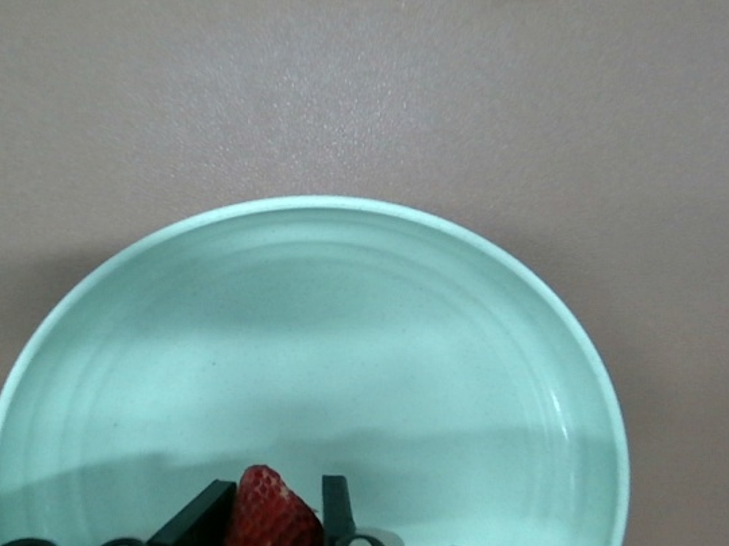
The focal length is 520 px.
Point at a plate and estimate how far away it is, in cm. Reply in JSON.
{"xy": [315, 330], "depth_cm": 16.6}
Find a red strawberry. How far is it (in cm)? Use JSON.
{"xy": [271, 538], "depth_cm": 13.1}
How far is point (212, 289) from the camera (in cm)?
15.8
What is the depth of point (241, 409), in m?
0.17
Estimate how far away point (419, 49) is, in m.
0.16
